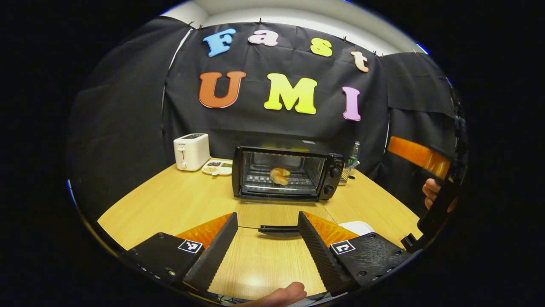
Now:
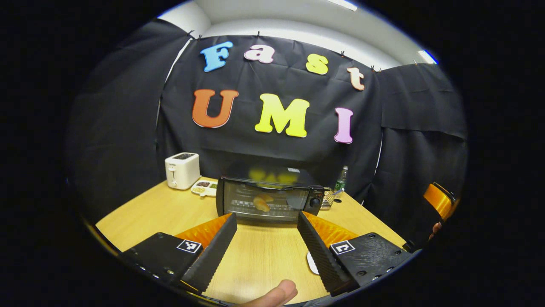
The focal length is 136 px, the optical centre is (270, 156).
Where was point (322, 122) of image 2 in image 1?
[331, 100]
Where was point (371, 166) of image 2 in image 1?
[380, 144]
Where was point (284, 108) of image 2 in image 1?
[292, 86]
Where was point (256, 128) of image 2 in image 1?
[265, 105]
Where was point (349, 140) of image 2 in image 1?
[357, 117]
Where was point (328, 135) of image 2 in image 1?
[336, 113]
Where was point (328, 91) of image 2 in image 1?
[334, 71]
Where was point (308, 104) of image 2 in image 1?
[315, 83]
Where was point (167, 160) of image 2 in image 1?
[175, 141]
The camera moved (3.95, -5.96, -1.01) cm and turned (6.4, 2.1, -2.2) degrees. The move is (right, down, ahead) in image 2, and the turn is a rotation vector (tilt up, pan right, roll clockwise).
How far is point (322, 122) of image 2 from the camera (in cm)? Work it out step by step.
Match in image 1: (331, 100)
Lens distortion: too large to triangulate
Depth: about 84.4 cm
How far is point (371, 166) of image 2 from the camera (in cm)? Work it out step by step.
Match in image 1: (380, 144)
Lens distortion: too large to triangulate
Depth: about 87.2 cm
